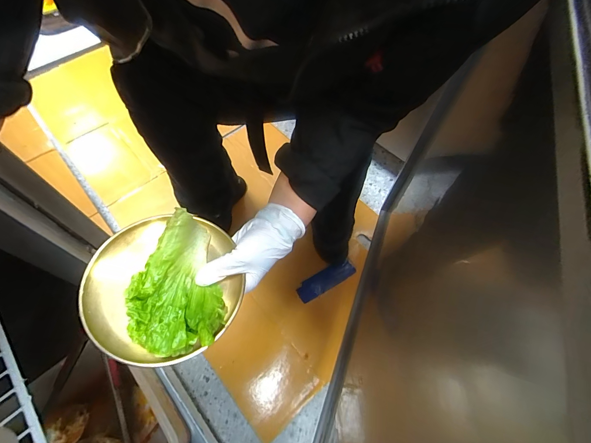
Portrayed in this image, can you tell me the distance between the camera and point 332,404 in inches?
21.66

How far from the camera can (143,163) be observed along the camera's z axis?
3.381 ft

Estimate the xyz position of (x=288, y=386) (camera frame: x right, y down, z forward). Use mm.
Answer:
(-15, 384, 699)

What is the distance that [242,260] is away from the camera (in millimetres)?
342

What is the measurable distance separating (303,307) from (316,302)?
0.04 meters

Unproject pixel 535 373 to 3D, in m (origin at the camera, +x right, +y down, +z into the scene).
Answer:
(0.260, 0.165, 0.326)

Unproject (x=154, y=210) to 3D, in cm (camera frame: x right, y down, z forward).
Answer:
(-42.9, -3.4, 89.8)

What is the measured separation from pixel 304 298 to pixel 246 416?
0.29m

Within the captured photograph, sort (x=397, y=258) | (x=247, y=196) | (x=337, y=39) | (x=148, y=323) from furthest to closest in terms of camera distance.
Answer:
1. (x=247, y=196)
2. (x=397, y=258)
3. (x=148, y=323)
4. (x=337, y=39)

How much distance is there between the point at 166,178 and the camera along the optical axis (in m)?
0.94

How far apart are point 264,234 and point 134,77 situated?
1.103 ft

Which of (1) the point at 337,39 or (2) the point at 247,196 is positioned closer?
(1) the point at 337,39

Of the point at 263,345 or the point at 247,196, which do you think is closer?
the point at 263,345

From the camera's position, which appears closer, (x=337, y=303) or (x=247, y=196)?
(x=337, y=303)

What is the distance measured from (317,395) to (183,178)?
0.56m

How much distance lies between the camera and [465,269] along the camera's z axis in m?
0.62

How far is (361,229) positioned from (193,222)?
648 mm

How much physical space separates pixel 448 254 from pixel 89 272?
0.68 meters

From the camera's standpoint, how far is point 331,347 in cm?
72.7

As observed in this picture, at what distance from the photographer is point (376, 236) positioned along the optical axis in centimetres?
71.9

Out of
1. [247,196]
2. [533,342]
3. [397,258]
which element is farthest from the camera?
[247,196]

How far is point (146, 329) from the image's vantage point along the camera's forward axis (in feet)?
1.00

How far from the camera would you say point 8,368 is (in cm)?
35.0
